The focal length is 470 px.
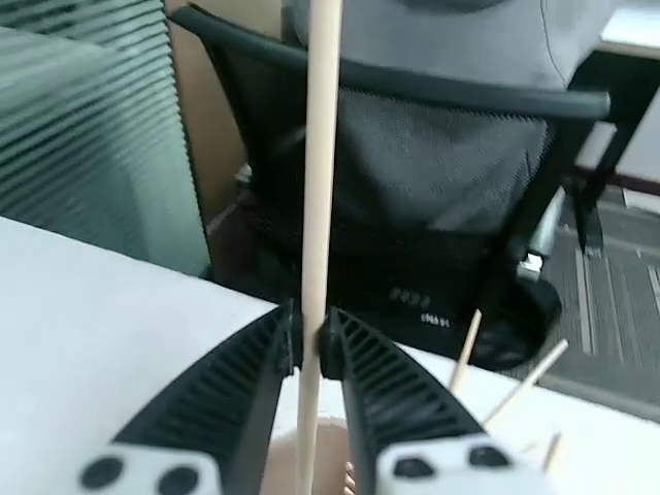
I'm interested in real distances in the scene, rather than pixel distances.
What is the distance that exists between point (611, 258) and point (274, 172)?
129.2cm

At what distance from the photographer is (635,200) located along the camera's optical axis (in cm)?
172.6

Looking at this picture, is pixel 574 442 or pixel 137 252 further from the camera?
pixel 137 252

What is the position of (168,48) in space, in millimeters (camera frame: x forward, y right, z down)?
(938, -309, -382)

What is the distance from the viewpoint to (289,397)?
1.302 ft

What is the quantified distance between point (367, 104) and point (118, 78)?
0.560m

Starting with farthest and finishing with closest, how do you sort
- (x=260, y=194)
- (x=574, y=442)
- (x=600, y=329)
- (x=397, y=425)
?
(x=600, y=329) > (x=260, y=194) > (x=574, y=442) > (x=397, y=425)

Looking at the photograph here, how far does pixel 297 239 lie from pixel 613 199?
58.67 inches

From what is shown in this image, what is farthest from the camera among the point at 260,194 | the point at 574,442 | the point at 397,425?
the point at 260,194

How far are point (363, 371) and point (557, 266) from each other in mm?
1552

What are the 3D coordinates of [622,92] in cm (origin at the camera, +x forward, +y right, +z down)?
(129.6, 82.5, -40.9)

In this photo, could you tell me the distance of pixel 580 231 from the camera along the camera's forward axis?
148.7cm

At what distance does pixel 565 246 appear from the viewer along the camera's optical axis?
5.059 feet

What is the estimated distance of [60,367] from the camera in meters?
0.421

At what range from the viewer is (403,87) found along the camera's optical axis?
1.518 ft

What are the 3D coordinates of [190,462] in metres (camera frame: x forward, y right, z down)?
(0.074, -0.021, 0.035)

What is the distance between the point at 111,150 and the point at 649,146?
5.695ft

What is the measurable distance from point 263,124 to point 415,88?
0.821 feet

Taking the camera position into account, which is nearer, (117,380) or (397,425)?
(397,425)

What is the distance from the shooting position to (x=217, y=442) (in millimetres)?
80

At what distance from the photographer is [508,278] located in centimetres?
62.6

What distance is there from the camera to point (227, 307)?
0.476m

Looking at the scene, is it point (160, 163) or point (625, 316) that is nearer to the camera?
point (160, 163)
